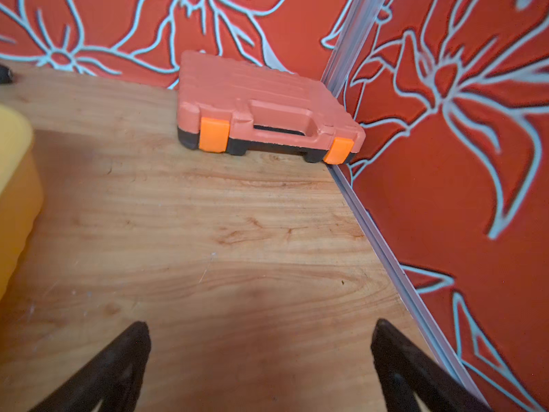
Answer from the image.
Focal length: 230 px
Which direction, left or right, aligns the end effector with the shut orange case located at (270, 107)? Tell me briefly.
My answer: right.
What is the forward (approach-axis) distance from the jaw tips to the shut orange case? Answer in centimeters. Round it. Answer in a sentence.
It's 29 centimetres.
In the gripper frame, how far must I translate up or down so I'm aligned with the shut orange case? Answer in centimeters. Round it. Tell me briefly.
About 5 centimetres up.
